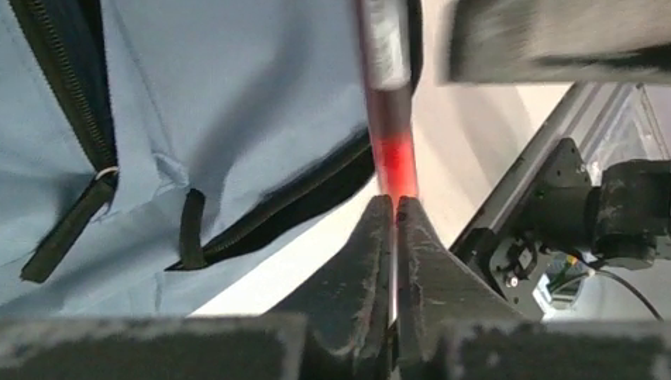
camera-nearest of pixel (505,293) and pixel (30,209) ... pixel (30,209)
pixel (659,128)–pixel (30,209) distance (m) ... 0.794
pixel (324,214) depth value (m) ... 0.313
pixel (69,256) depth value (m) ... 0.255
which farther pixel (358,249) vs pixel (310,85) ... pixel (310,85)
